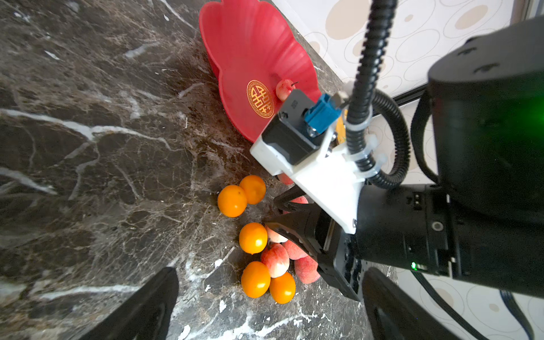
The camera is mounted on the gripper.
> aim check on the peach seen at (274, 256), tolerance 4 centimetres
nope
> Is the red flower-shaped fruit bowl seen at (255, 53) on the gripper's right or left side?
left
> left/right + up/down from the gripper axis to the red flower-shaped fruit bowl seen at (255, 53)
left: 22 millimetres, up: 106 millimetres
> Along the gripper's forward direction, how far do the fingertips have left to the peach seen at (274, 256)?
94 millimetres
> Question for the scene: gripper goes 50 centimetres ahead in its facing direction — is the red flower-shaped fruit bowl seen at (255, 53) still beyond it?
nope
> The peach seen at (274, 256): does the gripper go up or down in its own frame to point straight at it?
down
